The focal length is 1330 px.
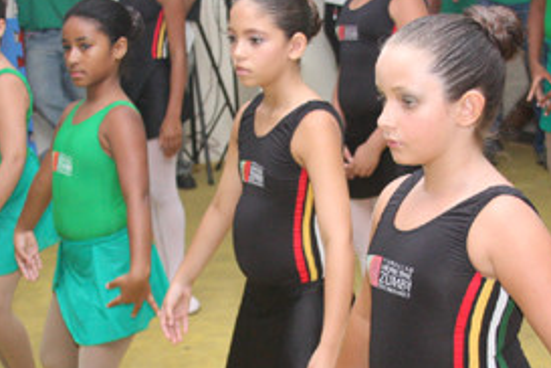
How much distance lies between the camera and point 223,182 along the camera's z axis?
3.20 m

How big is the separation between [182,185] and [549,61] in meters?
3.23

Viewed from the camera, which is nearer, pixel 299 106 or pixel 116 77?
pixel 299 106

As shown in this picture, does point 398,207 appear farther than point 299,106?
No

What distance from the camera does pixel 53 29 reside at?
8.31 m

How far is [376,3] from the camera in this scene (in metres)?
4.60

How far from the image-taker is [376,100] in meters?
4.70

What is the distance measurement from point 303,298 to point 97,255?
0.91 metres

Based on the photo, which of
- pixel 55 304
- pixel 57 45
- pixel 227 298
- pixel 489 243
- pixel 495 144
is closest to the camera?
pixel 489 243

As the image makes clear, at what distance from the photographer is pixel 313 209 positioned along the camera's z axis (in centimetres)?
303

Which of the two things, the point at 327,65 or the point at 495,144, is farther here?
the point at 327,65

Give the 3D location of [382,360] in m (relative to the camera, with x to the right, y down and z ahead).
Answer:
(0.18, 0.29, 2.18)

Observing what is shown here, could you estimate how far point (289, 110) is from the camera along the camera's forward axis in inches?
119

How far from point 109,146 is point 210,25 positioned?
17.4ft

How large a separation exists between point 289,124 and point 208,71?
5969mm

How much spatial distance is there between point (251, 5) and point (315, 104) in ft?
0.91

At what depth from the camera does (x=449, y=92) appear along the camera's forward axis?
6.98 ft

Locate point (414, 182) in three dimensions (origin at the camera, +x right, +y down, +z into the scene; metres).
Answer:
(0.24, 0.00, 2.28)

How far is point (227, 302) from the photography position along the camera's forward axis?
590cm

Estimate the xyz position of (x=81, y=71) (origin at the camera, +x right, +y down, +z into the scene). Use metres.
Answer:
(-0.54, -0.31, 3.78)

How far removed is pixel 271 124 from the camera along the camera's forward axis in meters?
3.03

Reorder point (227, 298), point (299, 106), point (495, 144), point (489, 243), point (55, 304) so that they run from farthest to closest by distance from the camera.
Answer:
point (227, 298) → point (55, 304) → point (299, 106) → point (495, 144) → point (489, 243)

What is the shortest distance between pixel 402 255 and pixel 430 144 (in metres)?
0.18
